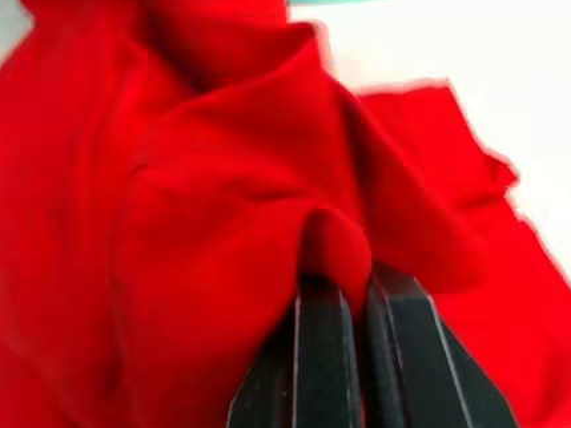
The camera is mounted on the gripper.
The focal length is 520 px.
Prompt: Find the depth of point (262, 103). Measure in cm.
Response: Somewhere near 10.6 cm.

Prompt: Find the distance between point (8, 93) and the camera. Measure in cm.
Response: Roughly 17.7 cm from the viewpoint.

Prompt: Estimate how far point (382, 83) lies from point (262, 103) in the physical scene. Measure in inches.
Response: Looks like 7.1 in.

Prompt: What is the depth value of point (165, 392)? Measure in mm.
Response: Point (165, 392) sits about 75 mm away.

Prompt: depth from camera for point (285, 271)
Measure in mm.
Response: Its depth is about 75 mm.

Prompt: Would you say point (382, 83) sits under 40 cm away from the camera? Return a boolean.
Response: true

